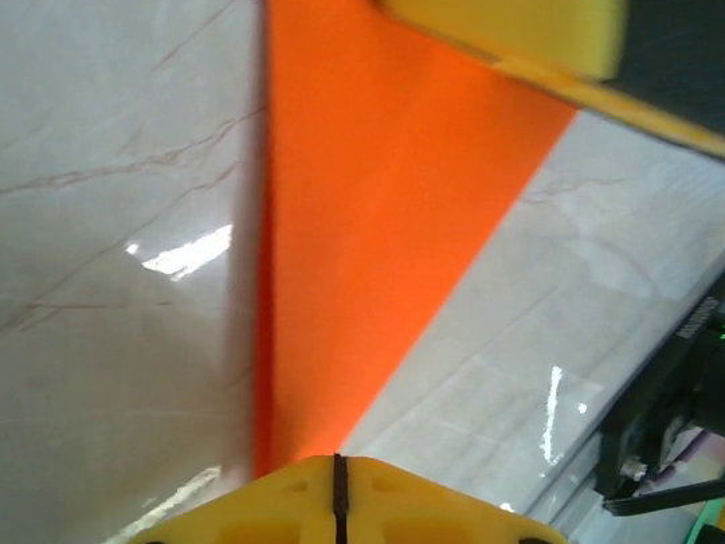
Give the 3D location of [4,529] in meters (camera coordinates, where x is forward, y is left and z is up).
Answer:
(0.070, 0.051, -0.036)

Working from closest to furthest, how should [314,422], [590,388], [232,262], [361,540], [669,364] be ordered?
1. [361,540]
2. [232,262]
3. [314,422]
4. [590,388]
5. [669,364]

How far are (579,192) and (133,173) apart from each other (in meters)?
0.136

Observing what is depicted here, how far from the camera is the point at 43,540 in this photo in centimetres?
7.5

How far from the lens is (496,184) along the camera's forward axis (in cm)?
12.9

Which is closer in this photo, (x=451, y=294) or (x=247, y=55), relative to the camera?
(x=247, y=55)

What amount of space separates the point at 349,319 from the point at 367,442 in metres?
0.036

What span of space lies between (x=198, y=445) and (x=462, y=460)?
0.097 meters

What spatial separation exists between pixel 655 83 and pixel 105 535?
4.06 inches

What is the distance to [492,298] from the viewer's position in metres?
0.146

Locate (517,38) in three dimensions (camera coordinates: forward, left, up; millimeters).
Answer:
(72, -21, 31)

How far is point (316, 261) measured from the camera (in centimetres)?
9.6

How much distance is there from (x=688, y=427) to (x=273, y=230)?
30.9 centimetres

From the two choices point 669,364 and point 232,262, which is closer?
point 232,262

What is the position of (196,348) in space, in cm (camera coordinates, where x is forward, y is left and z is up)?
(8.4, 2.7, -1.2)

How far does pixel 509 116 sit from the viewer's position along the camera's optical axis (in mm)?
124

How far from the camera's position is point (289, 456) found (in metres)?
0.105

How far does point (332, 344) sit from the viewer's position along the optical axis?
10.5 cm

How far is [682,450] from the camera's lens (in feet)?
1.201

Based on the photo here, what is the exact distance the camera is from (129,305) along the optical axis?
0.074m

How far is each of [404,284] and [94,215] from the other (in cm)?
6.6

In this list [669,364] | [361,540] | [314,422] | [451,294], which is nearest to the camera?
[361,540]

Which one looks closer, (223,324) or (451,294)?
(223,324)
